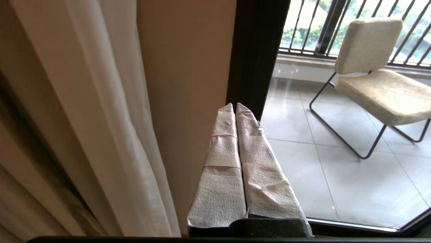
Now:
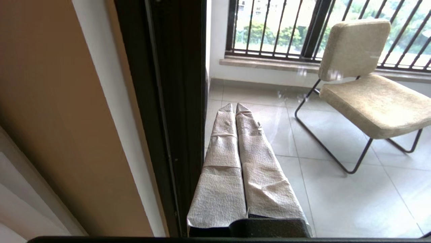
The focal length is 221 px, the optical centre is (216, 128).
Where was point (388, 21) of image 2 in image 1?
[400, 20]
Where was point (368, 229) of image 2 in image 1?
[382, 206]
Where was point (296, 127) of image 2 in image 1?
[311, 117]
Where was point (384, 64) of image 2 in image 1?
[393, 61]
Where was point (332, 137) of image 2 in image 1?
[345, 127]
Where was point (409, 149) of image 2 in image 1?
[417, 139]
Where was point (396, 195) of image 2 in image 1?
[406, 178]
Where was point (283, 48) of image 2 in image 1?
[299, 45]
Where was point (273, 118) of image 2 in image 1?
[289, 110]
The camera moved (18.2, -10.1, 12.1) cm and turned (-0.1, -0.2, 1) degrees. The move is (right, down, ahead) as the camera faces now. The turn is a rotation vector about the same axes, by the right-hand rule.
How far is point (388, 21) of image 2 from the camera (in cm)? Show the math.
Match in image 1: (400, 20)
Lens distortion: small
Corrected for the turn = (400, 20) rotated by (0.1, 0.2, -1) degrees = (400, 16)
Shift in x = 400 − 388 = 12 px
Pixels from centre = 400 − 216 = 184 px
Depth = (focal length × move right − pixels from centre × move ahead) ÷ shift = (221 × 18.2 − 184 × 12.1) ÷ 12 = (4022.2 − 2226.4) ÷ 12 = 1795.8 ÷ 12 = 149.7 cm
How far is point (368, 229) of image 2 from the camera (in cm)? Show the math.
Match in image 1: (382, 206)
Lens distortion: small
Corrected for the turn = (382, 206) rotated by (0.1, 0.2, -1) degrees = (384, 203)
Shift in y = 203 − 229 = -26 px
Pixels from centre = 203 − 128 = 75 px
Depth = (focal length × move down − pixels from centre × move ahead) ÷ shift = (221 × (-10.1) − 75 × 12.1) ÷ (-26) = (-2232.1 − 907.5) ÷ (-26) = -3139.6 ÷ (-26) = 120.8 cm
